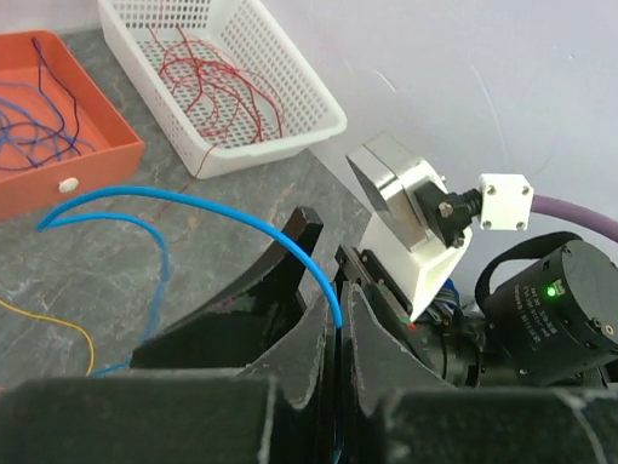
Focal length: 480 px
the point at (240, 87) distance from viewpoint:
796mm
the point at (445, 308) distance from viewpoint:
257mm
the point at (492, 298) distance from viewpoint:
243mm
the point at (356, 307) distance from viewpoint:
116mm
the point at (66, 238) distance from viewpoint:
540mm
the point at (99, 164) distance from viewpoint:
549mm
the point at (224, 244) camera distance:
630mm
measured distance the point at (240, 87) to the point at (356, 307):
738mm
